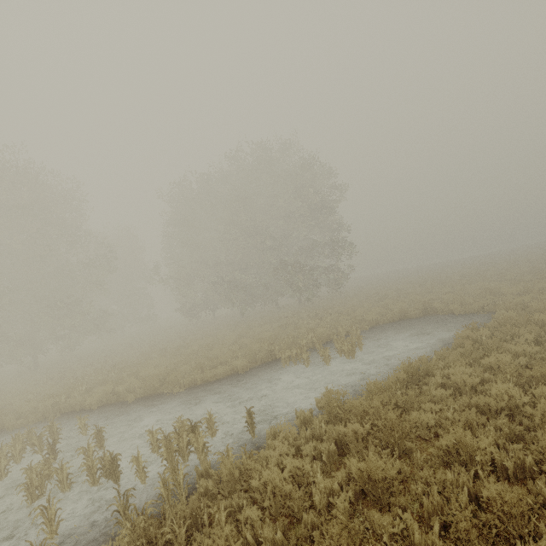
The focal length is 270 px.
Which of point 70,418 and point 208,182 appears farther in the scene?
point 208,182

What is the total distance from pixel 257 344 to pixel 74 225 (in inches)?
844

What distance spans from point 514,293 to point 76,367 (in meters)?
28.3

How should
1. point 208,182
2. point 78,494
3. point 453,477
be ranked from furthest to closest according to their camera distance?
point 208,182, point 78,494, point 453,477

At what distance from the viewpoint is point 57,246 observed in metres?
22.1

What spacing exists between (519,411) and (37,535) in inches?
371

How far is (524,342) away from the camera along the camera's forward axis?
318 inches

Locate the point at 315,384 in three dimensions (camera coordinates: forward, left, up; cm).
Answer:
(950, -147, -387)

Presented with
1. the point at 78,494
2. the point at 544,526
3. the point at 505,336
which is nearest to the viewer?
the point at 544,526

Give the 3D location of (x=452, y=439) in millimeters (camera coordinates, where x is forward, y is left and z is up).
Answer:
(4305, -2832, -2630)

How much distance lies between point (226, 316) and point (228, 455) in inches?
1102

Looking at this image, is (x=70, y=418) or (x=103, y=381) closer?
(x=70, y=418)

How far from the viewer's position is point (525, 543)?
3146 mm

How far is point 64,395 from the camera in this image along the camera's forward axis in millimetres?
12852

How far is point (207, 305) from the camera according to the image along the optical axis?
28.5m

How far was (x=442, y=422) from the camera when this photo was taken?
5184mm

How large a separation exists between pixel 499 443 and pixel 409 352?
5.99 metres

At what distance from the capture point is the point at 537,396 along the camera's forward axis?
5.62 m

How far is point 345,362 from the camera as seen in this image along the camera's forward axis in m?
10.9

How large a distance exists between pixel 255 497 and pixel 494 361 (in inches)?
256

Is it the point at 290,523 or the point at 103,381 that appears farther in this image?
the point at 103,381

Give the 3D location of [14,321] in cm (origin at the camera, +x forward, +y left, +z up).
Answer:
(2272, 2155, -401)
